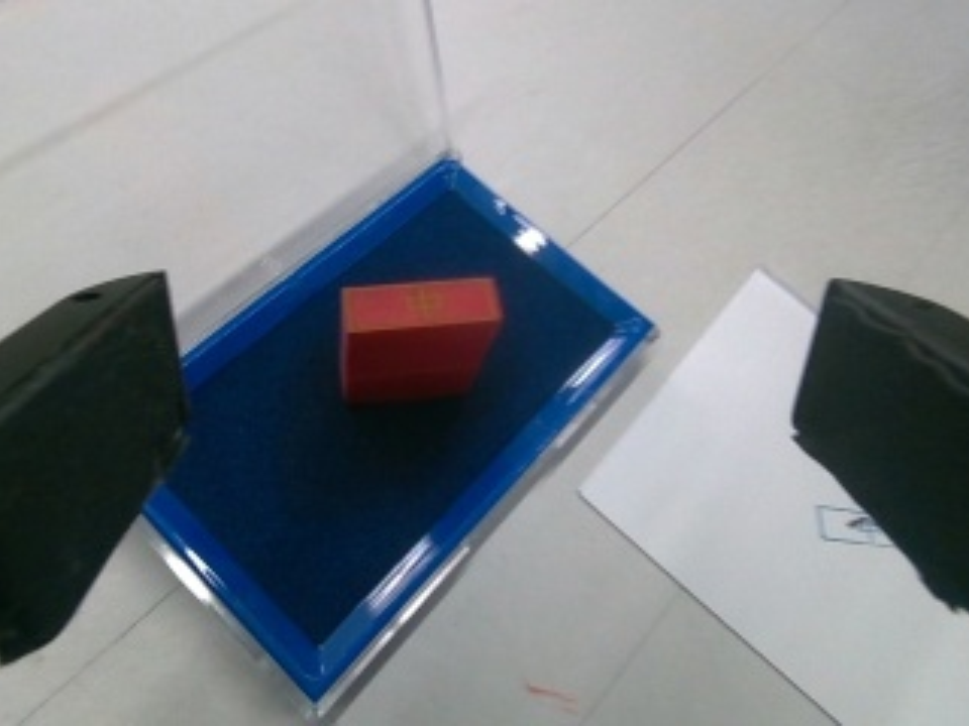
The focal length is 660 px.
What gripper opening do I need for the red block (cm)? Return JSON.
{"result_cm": 3.3}
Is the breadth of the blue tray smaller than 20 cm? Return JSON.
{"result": true}
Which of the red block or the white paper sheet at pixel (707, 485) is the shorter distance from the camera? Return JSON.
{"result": "red block"}
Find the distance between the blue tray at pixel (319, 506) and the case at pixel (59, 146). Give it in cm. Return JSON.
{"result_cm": 14.6}
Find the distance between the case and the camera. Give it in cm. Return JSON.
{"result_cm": 20.6}
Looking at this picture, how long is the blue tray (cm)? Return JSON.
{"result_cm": 13.1}
